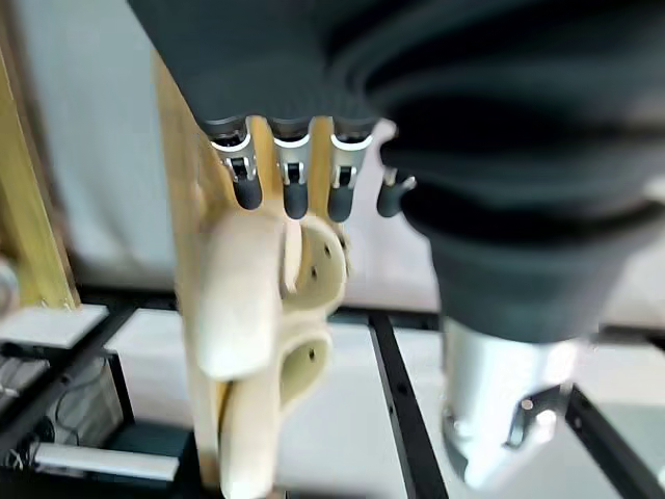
Of the surface at (x=174, y=162) and the surface at (x=453, y=246), nearest the camera position is the surface at (x=453, y=246).
Of the surface at (x=218, y=276) and the surface at (x=563, y=327), nearest the camera position is the surface at (x=563, y=327).
Of the surface at (x=635, y=192) and the surface at (x=509, y=324), nearest the camera position is the surface at (x=635, y=192).
